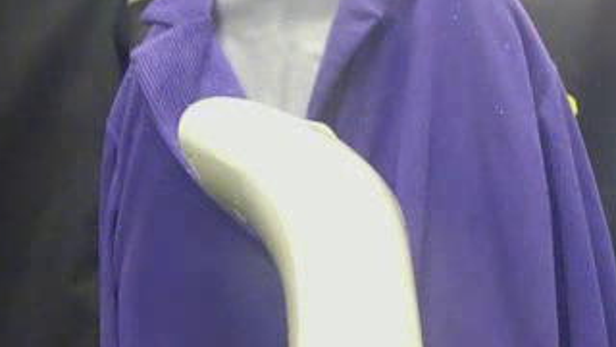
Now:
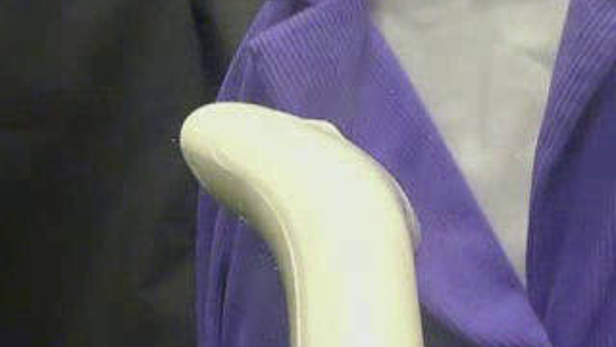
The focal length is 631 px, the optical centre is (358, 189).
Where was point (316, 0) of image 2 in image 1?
[175, 23]
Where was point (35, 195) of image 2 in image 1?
out of view
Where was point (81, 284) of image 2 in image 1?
[18, 275]
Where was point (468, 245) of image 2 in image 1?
hidden
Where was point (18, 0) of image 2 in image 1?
out of view
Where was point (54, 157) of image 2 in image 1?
out of view
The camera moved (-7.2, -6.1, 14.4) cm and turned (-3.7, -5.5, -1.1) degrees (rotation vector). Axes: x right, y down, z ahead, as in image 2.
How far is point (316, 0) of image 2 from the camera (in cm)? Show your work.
Match in image 1: (175, 23)
Lens distortion: too large to triangulate
Depth by eye ≈ 31.4 cm
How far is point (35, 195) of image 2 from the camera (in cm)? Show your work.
Match in image 1: out of view, so can't triangulate
Depth by eye ≈ 77.0 cm
